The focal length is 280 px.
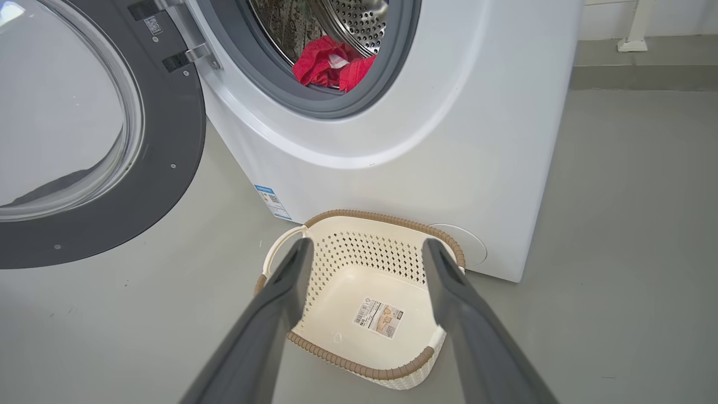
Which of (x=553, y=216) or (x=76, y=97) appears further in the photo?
(x=553, y=216)

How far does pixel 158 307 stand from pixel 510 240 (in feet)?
2.577

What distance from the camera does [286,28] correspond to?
1.681 feet

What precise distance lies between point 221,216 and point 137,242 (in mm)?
330

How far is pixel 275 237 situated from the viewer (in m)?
0.728

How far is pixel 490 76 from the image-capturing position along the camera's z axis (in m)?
0.259

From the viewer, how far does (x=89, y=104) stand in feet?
1.209

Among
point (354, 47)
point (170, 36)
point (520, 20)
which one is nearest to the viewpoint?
point (520, 20)

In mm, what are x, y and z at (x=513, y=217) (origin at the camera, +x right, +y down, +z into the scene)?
(202, 24, 361)

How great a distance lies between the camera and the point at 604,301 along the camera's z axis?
1.338ft

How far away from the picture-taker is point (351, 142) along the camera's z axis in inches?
17.17

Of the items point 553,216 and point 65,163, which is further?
point 553,216

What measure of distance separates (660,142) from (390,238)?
66.7 cm

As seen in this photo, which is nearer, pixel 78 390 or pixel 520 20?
pixel 520 20

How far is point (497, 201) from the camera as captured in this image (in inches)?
14.00

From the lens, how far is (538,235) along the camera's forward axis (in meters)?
0.518

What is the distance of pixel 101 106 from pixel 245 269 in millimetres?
431

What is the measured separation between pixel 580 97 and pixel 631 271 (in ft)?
1.955

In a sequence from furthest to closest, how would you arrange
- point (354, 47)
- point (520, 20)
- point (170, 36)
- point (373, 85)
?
point (354, 47), point (170, 36), point (373, 85), point (520, 20)

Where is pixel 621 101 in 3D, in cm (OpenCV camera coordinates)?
(71.6, -26.9, 72.7)

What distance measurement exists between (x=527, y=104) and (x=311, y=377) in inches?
19.03

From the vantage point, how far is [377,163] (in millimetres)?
419

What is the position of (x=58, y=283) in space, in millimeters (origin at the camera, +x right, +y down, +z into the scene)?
(-1024, 284, 877)
